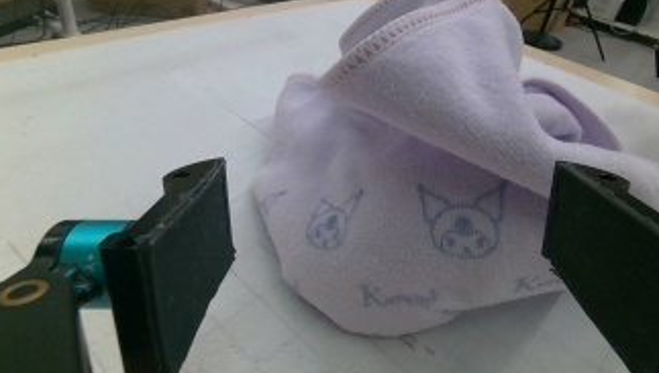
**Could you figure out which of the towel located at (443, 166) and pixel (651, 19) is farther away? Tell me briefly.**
My answer is pixel (651, 19).

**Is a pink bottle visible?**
No

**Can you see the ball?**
No

